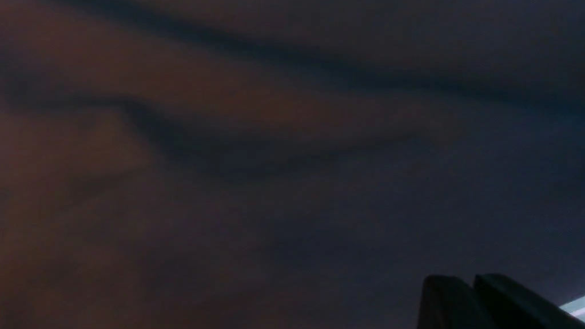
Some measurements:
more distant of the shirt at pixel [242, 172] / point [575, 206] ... Point [575, 206]
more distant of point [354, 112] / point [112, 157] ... Point [354, 112]
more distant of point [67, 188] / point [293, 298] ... Point [293, 298]
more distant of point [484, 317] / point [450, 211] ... Point [450, 211]
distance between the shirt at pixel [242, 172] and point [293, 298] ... 58 mm
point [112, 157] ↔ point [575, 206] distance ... 226 mm
